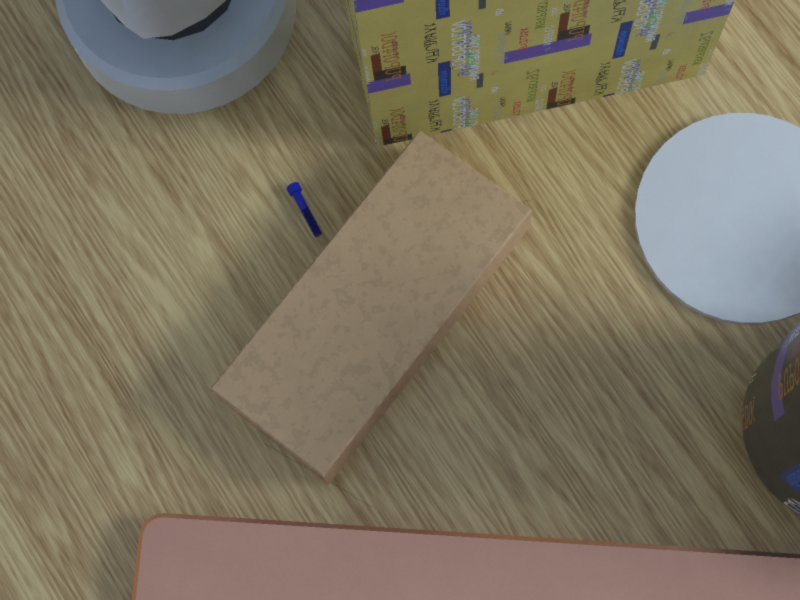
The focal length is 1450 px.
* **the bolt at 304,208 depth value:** 0.634 metres
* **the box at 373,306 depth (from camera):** 0.600 metres
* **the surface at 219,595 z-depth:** 0.587 metres
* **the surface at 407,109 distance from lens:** 0.610 metres
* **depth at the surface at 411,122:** 0.625 metres
